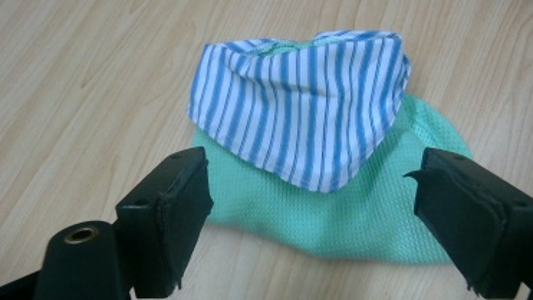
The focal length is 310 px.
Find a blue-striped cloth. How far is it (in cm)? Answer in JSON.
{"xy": [302, 101], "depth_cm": 17.5}
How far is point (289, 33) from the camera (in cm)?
23.1
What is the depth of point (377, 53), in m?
0.17
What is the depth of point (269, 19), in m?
0.24
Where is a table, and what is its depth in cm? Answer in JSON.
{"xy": [72, 92], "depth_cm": 24.3}
